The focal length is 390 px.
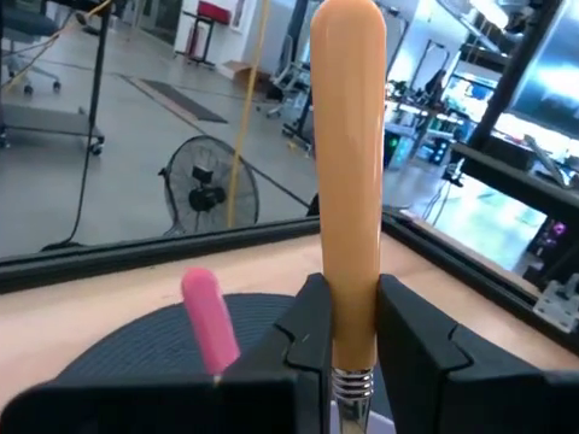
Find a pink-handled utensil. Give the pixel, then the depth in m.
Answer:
(209, 316), 0.166 m

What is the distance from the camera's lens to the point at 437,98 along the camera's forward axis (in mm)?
5119

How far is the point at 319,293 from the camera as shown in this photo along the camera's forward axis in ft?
0.299

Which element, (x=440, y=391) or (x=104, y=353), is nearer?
(x=440, y=391)

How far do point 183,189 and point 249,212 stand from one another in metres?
0.374

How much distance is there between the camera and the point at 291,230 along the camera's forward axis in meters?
0.511

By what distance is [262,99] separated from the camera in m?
6.010

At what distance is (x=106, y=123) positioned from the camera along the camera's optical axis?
3.197 meters

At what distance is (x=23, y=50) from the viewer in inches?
122.95

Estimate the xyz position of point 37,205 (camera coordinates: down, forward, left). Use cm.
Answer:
(-5.4, 191.5, 118.8)

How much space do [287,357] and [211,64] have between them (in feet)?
22.604

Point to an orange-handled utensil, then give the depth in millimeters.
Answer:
(350, 180), 82 millimeters

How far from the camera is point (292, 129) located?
4.931 metres

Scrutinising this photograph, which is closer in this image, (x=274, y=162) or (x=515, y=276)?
(x=515, y=276)

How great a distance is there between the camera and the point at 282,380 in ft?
0.116

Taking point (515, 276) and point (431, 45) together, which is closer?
point (515, 276)

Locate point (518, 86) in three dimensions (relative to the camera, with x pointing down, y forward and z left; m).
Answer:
(-0.300, 0.860, -0.523)

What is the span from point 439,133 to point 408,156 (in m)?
0.569

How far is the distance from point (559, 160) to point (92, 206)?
2022mm
